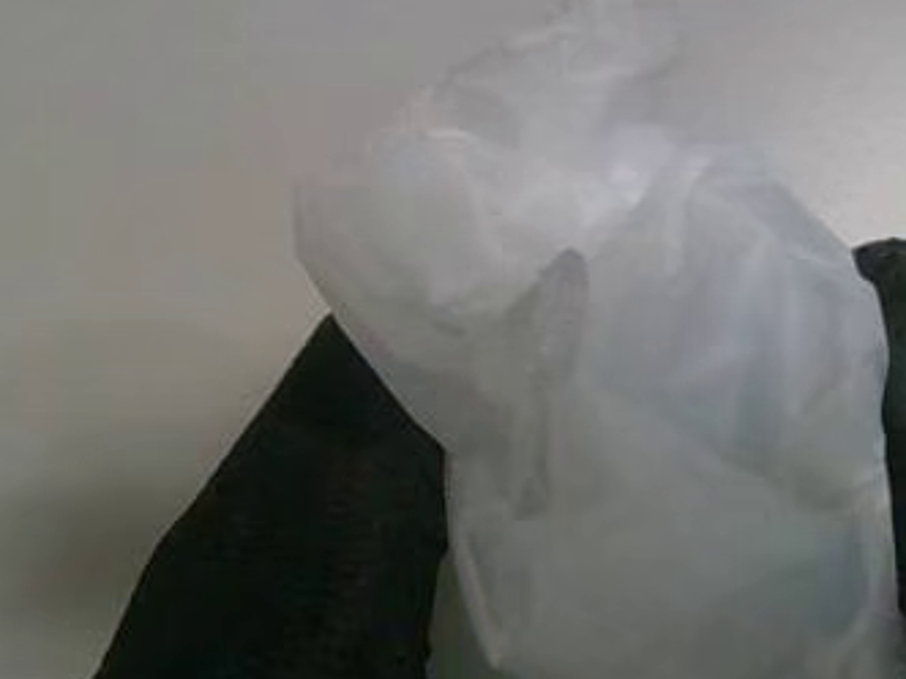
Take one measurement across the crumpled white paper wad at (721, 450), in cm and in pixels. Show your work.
True span: about 2.9 cm
Edges: (448, 537), (880, 400)
Apparent span = sqrt((880 - 448)^2 + (537 - 400)^2) = 453 px
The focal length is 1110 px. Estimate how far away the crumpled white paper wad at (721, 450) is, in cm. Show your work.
Distance = focal length * true span / apparent span = 1110 * 2.9 / 453 = 7.1 cm
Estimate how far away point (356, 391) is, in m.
0.069
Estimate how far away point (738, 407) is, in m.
0.067
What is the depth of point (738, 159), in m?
0.079
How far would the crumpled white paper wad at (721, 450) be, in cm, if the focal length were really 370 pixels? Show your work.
Distance = focal length * true span / apparent span = 370 * 2.9 / 453 = 2.4 cm
